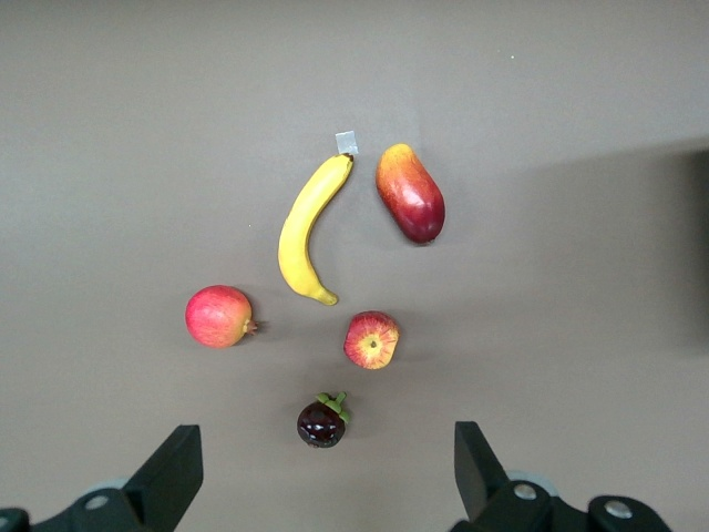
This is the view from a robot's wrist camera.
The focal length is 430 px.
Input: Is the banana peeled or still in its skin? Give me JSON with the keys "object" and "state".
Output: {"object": "banana", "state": "unpeeled"}
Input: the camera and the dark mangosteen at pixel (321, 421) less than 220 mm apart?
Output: No.
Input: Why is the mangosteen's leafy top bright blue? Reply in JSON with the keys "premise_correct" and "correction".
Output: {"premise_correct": false, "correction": "The leafy top is green, not blue."}
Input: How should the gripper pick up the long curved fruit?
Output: Gently, across its middle
